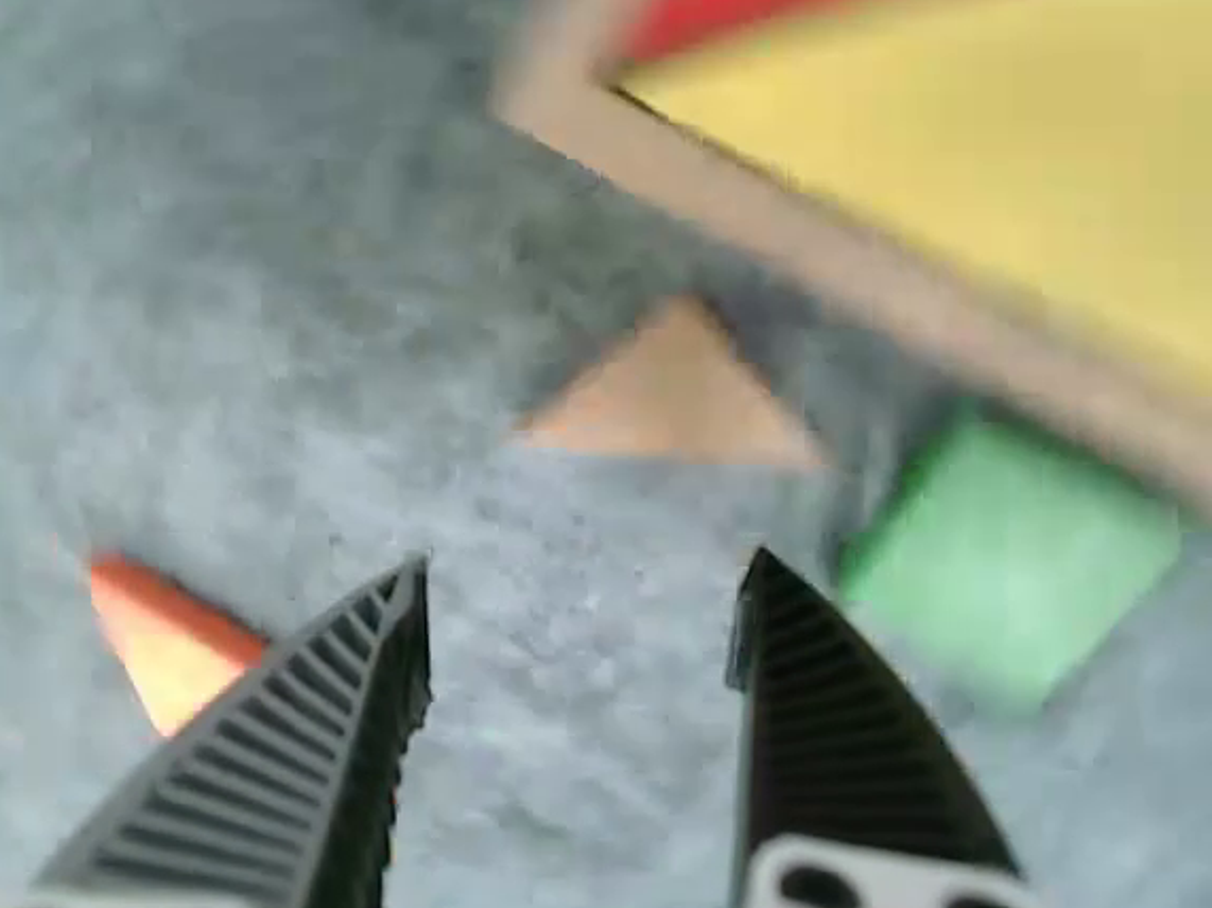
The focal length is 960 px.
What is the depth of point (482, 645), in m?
0.172
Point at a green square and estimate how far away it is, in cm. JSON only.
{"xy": [1000, 552], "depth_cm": 14.0}
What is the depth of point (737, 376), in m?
0.144
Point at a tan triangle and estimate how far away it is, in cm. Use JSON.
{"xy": [671, 391], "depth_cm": 14.6}
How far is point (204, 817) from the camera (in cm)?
8.5
